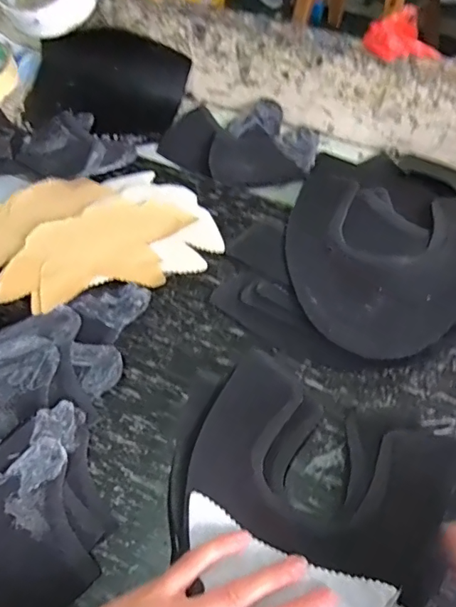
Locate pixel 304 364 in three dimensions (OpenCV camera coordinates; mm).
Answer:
(59, 48, 374)

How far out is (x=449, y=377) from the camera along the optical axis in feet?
1.171

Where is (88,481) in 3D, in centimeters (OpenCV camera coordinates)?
(-10.0, 12.9, 34.7)

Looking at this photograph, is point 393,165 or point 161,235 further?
point 393,165

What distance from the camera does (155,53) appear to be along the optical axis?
0.563 metres

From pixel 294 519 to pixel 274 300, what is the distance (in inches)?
6.62

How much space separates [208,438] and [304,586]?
0.364ft

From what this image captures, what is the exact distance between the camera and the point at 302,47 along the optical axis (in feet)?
1.534

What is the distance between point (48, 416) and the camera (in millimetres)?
358

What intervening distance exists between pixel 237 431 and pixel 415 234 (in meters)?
0.216

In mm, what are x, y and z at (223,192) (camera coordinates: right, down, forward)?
(-3, -101, 465)

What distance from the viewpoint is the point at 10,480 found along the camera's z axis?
338 millimetres

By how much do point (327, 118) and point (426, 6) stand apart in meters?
1.430

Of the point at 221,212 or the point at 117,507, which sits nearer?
the point at 117,507

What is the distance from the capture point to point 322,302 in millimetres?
381

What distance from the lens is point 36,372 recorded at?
0.379 meters

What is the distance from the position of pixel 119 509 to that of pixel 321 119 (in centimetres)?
41.3

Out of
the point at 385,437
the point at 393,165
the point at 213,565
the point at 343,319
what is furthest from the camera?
the point at 393,165

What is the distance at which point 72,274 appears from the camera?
426 millimetres

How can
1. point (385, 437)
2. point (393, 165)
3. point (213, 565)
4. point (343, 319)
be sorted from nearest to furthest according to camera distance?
point (213, 565) < point (385, 437) < point (343, 319) < point (393, 165)

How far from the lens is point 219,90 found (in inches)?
21.65

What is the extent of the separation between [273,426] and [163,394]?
0.091 meters
